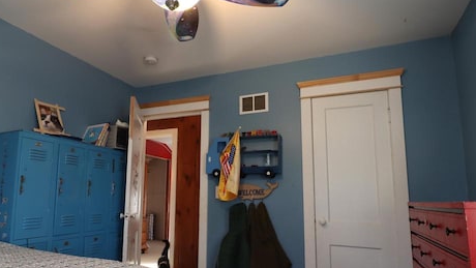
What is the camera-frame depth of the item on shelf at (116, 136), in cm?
322.7
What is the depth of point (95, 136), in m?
3.088
